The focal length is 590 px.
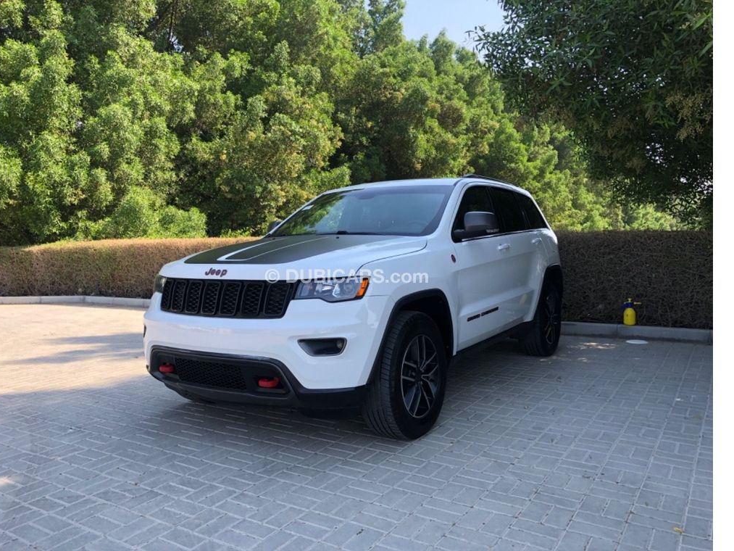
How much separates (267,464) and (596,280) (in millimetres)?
6619

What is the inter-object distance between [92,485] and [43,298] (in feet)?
41.5

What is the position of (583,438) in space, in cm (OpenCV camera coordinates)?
(154, 116, 422)

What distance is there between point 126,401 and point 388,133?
22.7 meters

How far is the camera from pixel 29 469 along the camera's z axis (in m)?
3.71

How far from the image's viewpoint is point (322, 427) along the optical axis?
4409 mm

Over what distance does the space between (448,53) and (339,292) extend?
1485 inches

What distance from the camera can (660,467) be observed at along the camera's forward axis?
146 inches

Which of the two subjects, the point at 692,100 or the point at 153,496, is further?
the point at 692,100

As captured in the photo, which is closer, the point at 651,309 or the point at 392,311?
the point at 392,311

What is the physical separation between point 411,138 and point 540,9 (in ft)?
64.5

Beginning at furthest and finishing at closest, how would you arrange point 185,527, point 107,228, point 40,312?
point 107,228
point 40,312
point 185,527

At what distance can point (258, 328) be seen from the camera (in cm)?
352

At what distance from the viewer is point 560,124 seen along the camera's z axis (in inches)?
316

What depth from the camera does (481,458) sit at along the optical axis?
3816 millimetres

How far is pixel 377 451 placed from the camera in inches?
155

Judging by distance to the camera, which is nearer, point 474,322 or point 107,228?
point 474,322

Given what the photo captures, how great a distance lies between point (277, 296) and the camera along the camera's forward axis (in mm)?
3617

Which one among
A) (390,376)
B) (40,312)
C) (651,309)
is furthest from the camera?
(40,312)

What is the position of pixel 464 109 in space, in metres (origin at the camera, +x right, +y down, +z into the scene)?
(4.77, -8.15, 29.02)

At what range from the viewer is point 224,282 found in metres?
3.79

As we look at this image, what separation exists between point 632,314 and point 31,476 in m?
7.61

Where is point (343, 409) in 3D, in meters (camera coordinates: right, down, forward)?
(-0.15, 0.86, 3.77)
